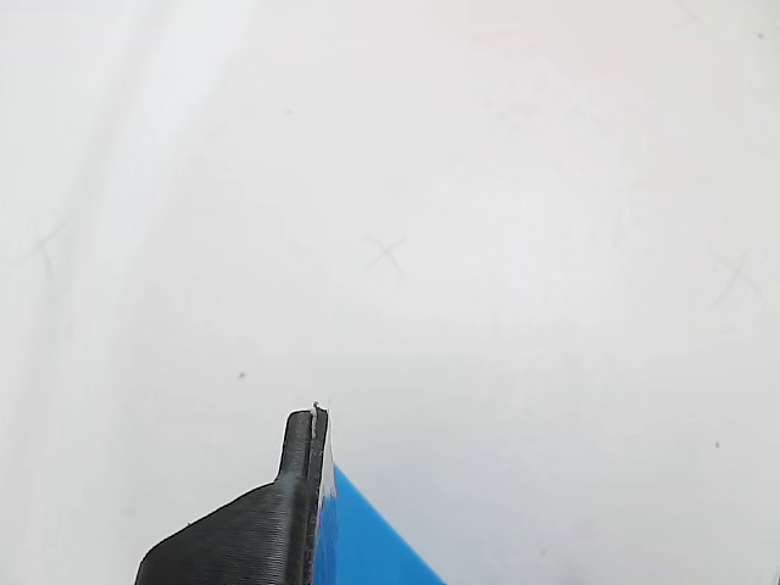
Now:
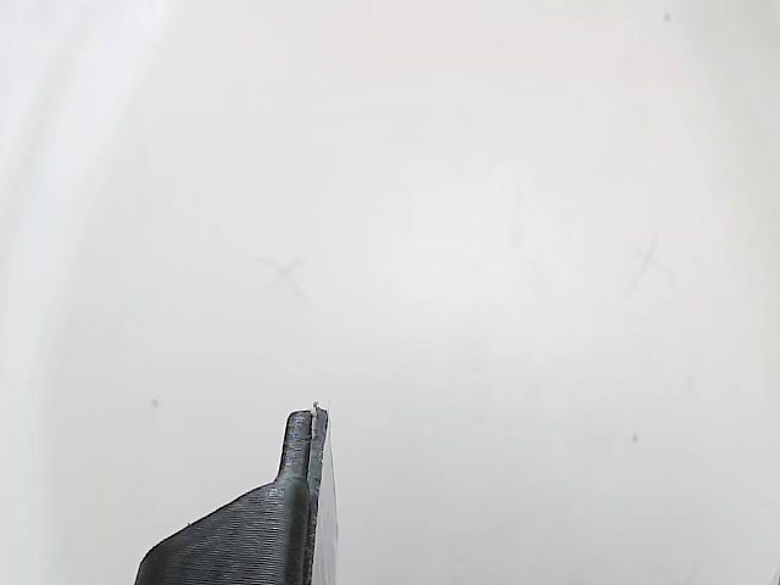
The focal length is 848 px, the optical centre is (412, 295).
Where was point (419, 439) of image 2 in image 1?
[512, 429]
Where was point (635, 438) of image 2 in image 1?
[716, 443]
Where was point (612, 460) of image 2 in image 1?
[694, 463]
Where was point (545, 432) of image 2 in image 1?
[633, 431]
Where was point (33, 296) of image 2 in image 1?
[113, 254]
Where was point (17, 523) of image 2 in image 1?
[80, 489]
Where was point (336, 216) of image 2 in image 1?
[440, 200]
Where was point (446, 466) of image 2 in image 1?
[536, 458]
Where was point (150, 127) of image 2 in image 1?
[248, 92]
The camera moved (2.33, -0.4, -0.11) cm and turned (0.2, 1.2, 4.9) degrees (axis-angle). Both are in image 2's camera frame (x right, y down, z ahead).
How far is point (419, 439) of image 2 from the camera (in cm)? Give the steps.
Match in image 1: (512, 429)
Lens distortion: small
Corrected for the turn = (512, 429) rotated by (-0.2, -1.2, -4.9) degrees = (505, 423)
Parallax in x = 505 - 419 = 86 px
Pixels from centre = 505 - 412 = 93 px
Depth = (focal length × move right - pixels from centre × move ahead) / parallax = (848 × 2.33 - 93 × (-0.11)) / 86 = (1975.84 - (-10.23)) / 86 = 1986.07 / 86 = 23.1 cm
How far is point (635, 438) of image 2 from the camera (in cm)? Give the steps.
Match in image 1: (716, 443)
Lens distortion: too large to triangulate
Depth by eye ≈ 22.5 cm
